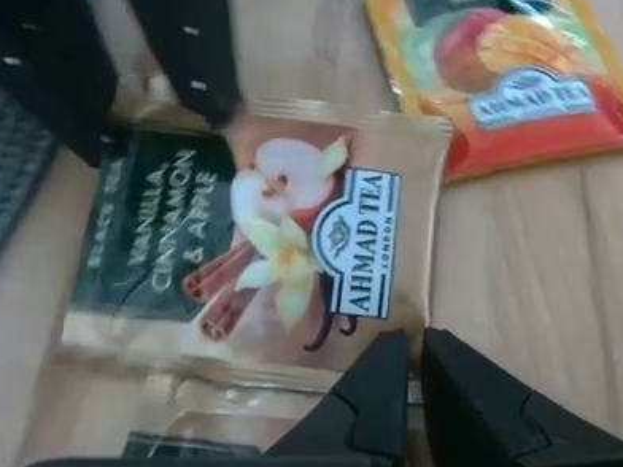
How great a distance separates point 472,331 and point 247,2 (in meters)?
0.100

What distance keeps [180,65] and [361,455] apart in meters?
0.085

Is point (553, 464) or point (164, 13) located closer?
point (553, 464)

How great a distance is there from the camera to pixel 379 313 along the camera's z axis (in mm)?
92

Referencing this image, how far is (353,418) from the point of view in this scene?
0.217ft

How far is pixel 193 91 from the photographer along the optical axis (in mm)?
110

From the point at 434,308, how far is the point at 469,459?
0.028m

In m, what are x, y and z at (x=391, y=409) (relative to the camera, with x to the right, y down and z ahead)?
(0.011, 0.024, 0.069)

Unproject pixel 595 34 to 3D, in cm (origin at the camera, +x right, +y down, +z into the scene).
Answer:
(6.9, -4.8, 11.9)

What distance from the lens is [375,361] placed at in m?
0.085

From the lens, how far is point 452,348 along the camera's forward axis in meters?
0.091

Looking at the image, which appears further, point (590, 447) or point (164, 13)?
point (164, 13)

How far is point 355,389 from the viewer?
75 mm

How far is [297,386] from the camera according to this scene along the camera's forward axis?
8.9cm

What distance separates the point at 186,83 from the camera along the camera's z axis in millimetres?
110

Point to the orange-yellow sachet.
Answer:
(507,67)
